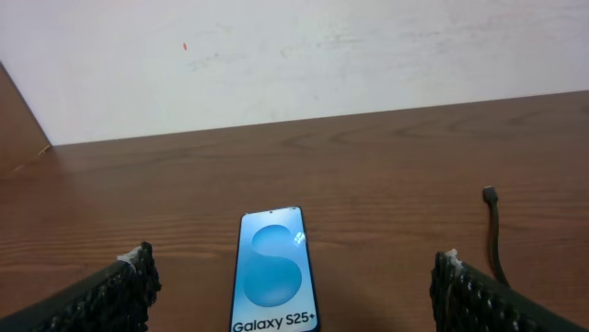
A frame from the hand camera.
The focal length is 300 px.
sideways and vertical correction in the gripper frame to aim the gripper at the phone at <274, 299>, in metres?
Left: 0.019 m, down: 0.149 m.
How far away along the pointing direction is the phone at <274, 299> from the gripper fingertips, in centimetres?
Approximately 11.4 cm.
